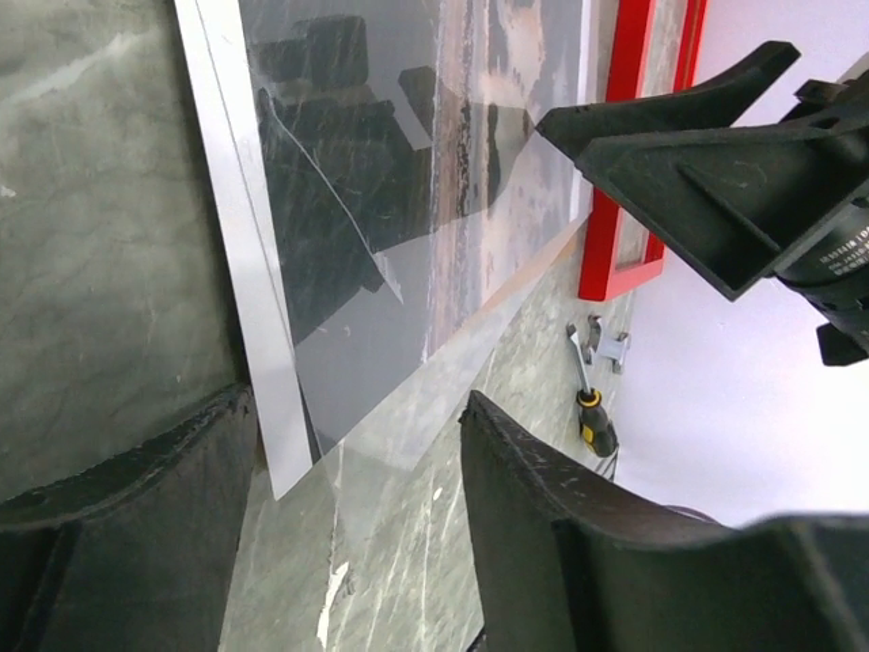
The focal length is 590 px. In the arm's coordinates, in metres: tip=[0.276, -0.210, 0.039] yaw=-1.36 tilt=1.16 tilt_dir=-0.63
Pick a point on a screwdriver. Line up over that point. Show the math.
Screwdriver: at (598, 431)
Where the gripper would land: (283, 382)
Offset right in the picture: about 0.407 m
Offset up in the picture: about -0.156 m
Picture right, in the arm's axes = (cos(yaw), sin(yaw)) = (cos(-1.36), sin(-1.36)) = (0.209, -0.978)
Picture up, in the arm's axes = (-sin(yaw), cos(yaw)) = (0.978, 0.209)
Move = offset right * picture right + offset up * picture up = 0.407 * (0.209, -0.978) + (-0.156) * (0.978, 0.209) = (-0.068, -0.431) m
Goal = tip + move = (0.276, -0.210) + (-0.068, -0.431) = (0.208, -0.641) m
Distance to move = sqrt((-0.068)^2 + (-0.431)^2) = 0.436 m
Lined up to begin with (within 0.02 m)? 0.436 >= 0.02, so no
